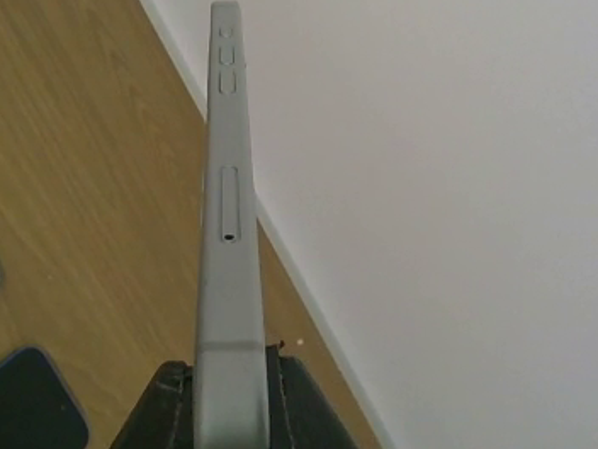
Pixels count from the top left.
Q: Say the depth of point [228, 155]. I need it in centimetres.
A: 11.5 cm
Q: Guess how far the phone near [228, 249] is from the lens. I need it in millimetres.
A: 97 mm
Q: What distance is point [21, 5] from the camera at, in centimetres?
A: 42.9 cm
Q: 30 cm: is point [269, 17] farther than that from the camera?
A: Yes
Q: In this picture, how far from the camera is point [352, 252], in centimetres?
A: 60.2 cm
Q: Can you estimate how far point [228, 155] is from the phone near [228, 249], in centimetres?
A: 2.4 cm
